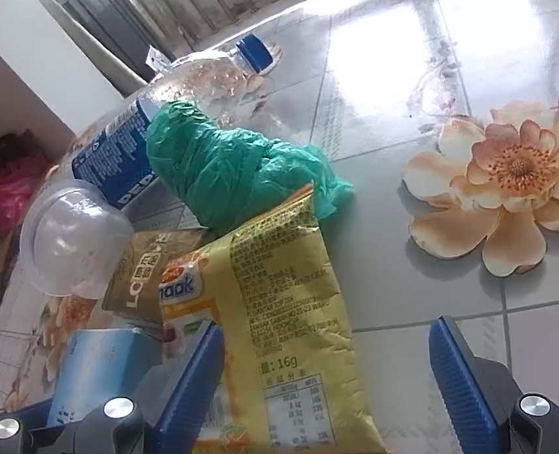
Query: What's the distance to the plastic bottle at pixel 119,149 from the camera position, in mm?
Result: 280 mm
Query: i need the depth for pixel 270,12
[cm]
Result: 201.5 cm
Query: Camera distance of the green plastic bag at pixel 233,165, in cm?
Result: 18.2 cm
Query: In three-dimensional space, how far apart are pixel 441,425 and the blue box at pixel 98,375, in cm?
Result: 15.7 cm
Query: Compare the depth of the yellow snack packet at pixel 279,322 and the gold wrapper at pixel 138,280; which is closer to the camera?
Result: The yellow snack packet
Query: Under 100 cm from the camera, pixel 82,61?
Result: No
